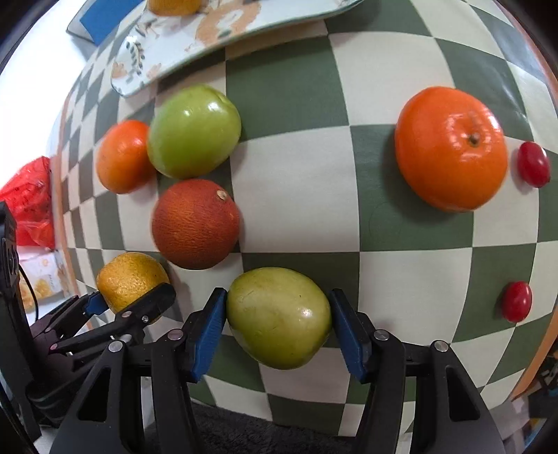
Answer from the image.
Question: Distance between the tangerine at (450,148) and the apple at (279,318) please
In inches, please. Tell me briefly.
Answer: ~4.0 inches

Question: Distance between the blood orange at (195,223) and the table at (296,174) please
In inches, please. Tell me briefly.
Answer: ~2.5 inches

Question: Distance between pixel (303,188) and pixel (347,141) please
In inches, please. Tell me briefly.
Answer: ~1.5 inches

Question: Distance between pixel (317,204) and pixel (413,249) please
In inches, please. Tell me briefly.
Answer: ~2.4 inches

